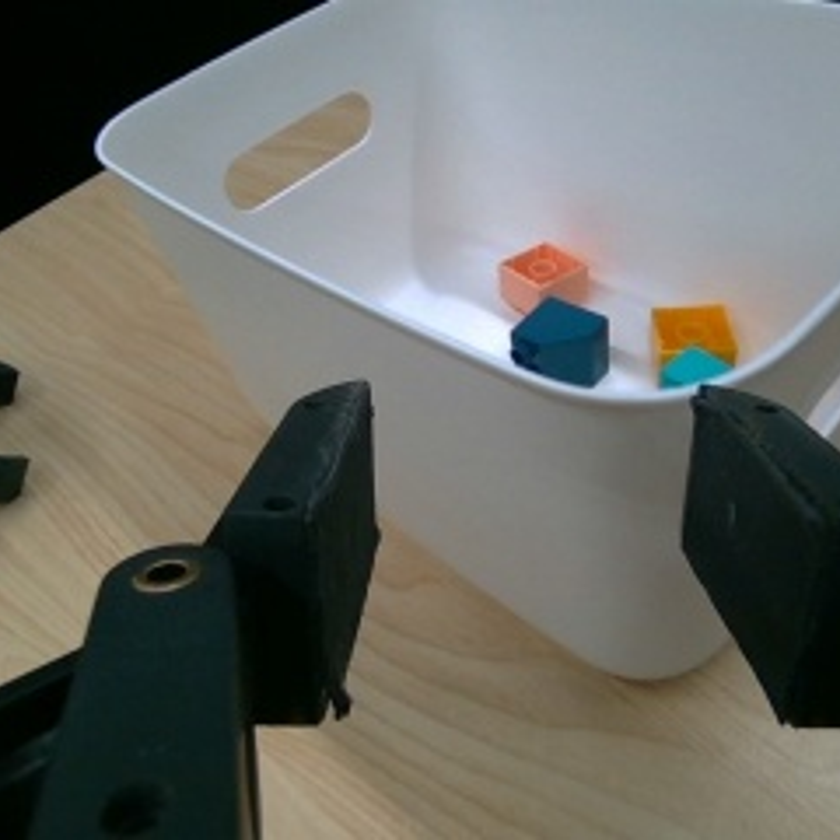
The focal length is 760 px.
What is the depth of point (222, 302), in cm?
26.2
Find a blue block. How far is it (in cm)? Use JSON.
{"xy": [561, 337], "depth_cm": 30.6}
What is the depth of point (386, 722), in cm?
25.9
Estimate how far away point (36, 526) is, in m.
0.353
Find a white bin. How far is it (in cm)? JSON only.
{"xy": [733, 145], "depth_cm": 28.7}
